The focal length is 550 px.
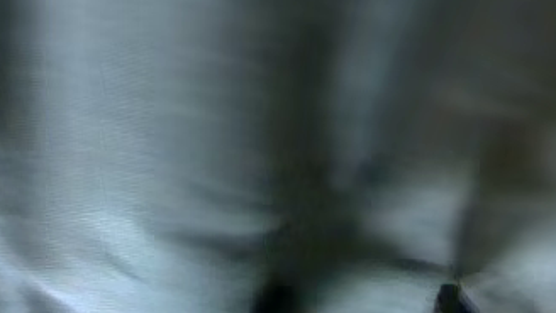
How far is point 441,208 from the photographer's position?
0.103 metres

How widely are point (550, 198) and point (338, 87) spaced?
44 mm

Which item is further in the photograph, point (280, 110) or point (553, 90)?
point (280, 110)

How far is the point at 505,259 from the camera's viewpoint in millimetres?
105

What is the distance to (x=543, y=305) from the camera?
108 millimetres

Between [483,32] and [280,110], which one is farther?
[280,110]

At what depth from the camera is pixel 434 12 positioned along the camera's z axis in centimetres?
8.8

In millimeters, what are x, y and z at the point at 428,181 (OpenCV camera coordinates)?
(29, 5, 102)

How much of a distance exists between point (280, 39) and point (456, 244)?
0.052 m

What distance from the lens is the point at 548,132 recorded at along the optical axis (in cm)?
9.0

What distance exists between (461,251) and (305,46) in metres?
0.050

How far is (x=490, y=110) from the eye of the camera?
0.301ft

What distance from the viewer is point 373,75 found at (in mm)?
97

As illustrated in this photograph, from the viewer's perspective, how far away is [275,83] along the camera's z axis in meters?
0.104

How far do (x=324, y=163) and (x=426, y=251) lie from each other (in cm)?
2.7

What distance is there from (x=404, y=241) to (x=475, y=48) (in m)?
0.042

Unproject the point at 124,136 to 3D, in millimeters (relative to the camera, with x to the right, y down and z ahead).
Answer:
(-32, -5, 125)

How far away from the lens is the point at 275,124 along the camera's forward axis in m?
0.109

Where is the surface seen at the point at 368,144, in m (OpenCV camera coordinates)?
(0.017, -0.002, 0.103)
